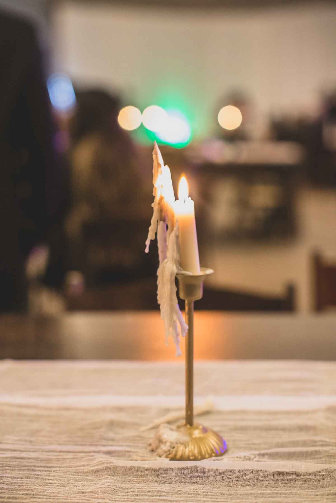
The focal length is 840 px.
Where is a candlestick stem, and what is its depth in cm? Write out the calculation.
Location: (189, 363)
Edges: (189, 300), (189, 425)
Size in pixels = 425 - 300 = 125 px
Physical size ≈ 12.5 cm
Depth = focal length · physical size / size in pixels = 840 · 12.5 / 125 = 84.0 cm
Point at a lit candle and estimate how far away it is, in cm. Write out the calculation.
Location: (187, 229)
Edges: (182, 176), (191, 272)
Size in pixels = √((191 - 182)² + (272 - 176)²) = 96 px
Physical size ≈ 9.3 cm
Depth = focal length · physical size / size in pixels = 840 · 9.3 / 96 = 81.4 cm
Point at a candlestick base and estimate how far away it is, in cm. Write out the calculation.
Location: (198, 445)
Edges: (166, 455), (223, 439)
Size in pixels = √((223 - 166)² + (455 - 439)²) = 59 px
Physical size ≈ 6.0 cm
Depth = focal length · physical size / size in pixels = 840 · 6.0 / 59 = 85.4 cm
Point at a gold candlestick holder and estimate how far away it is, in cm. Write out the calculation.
Location: (194, 431)
Edges: (188, 273), (197, 460)
Size in pixels = √((197 - 188)² + (460 - 273)²) = 187 px
Physical size ≈ 18.7 cm
Depth = focal length · physical size / size in pixels = 840 · 18.7 / 187 = 84.0 cm
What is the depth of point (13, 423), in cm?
95.0
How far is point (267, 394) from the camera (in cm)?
103.6
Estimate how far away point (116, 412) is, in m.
0.984
